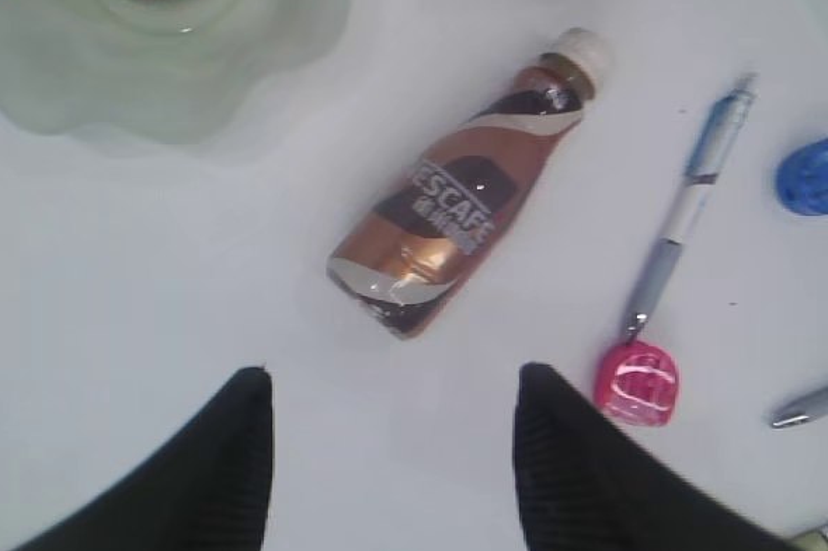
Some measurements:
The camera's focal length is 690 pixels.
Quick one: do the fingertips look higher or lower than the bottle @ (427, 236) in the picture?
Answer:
lower
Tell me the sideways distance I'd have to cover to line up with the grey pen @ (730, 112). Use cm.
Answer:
17.3 centimetres right
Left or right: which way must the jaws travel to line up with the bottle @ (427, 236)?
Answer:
right
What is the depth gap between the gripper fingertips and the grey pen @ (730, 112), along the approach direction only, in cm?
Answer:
roughly 24.9 centimetres
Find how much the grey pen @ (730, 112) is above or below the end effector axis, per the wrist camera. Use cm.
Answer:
0.4 centimetres up
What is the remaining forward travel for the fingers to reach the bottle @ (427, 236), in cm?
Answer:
roughly 18.1 centimetres
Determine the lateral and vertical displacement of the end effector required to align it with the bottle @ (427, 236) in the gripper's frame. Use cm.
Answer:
1.7 centimetres right, 3.7 centimetres down
